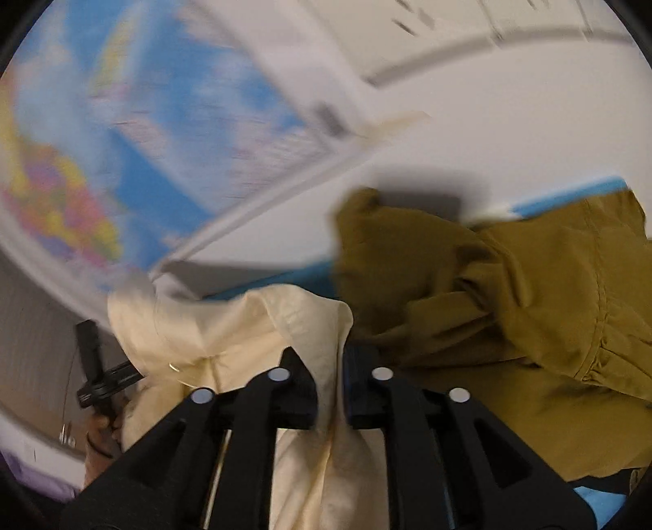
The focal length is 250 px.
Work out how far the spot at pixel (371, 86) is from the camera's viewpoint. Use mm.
125 mm.
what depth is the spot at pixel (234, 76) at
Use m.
0.122 m.
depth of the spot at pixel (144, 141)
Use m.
0.161 m.
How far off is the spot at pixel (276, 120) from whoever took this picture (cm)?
15.3 cm.
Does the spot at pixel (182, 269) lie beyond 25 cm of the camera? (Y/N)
Y.
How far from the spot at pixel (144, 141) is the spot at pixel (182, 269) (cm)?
22.1 cm.
